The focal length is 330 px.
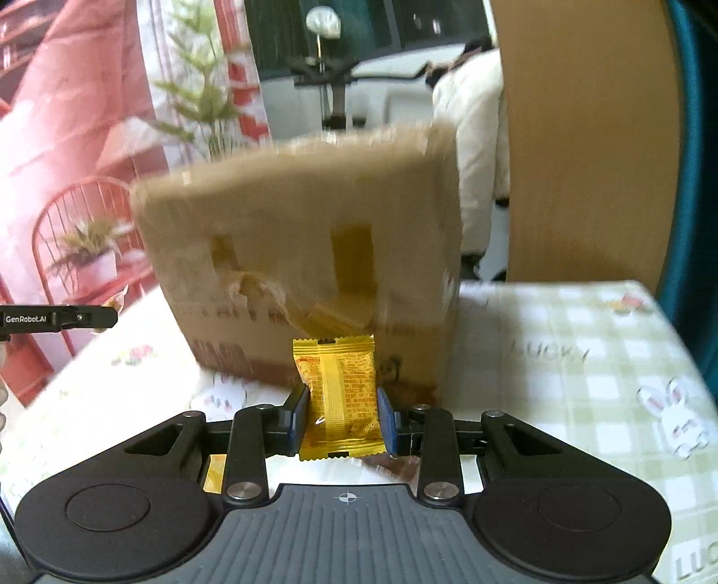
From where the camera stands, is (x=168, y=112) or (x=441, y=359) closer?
(x=441, y=359)

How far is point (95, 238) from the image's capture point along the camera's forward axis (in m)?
0.770

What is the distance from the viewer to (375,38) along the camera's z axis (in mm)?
1194

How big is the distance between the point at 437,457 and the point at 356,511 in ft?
0.083

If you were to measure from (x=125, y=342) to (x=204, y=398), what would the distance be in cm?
25.3

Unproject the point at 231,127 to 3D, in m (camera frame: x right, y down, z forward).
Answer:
(-0.405, -0.627, 0.952)

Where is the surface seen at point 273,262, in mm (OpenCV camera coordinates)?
(-58, -38, 246)

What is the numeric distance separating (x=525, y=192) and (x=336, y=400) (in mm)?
554

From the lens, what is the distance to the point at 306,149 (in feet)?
0.625

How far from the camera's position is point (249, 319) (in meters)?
0.294

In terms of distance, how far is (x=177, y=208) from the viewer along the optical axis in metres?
0.247

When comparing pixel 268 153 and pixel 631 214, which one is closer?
pixel 268 153

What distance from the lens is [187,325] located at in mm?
341

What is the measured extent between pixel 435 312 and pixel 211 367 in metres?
0.276

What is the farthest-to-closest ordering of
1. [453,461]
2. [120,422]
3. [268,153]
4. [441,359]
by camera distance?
1. [120,422]
2. [441,359]
3. [268,153]
4. [453,461]

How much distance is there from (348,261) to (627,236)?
49.9 centimetres

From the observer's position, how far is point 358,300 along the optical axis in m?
0.241

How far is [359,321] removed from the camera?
0.252m

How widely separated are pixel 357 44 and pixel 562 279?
1.505 metres

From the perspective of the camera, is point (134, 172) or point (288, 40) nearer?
point (134, 172)

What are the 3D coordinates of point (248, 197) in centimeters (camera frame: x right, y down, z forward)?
(-7.3, -8.2, 21.9)

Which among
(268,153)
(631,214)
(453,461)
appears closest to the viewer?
(453,461)

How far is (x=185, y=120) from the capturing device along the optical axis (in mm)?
836
